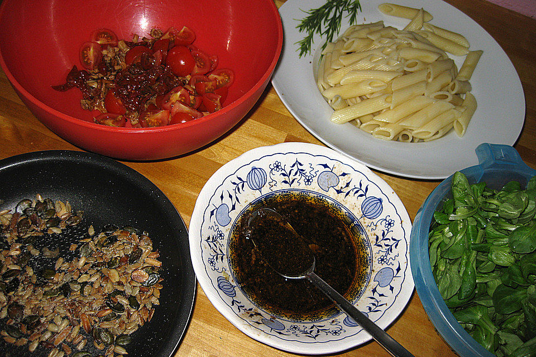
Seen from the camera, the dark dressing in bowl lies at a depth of 42.6 cm.
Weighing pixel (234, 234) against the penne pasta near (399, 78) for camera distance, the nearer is pixel (234, 234).
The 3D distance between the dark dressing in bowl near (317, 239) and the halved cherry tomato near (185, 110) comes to 17.0 cm.
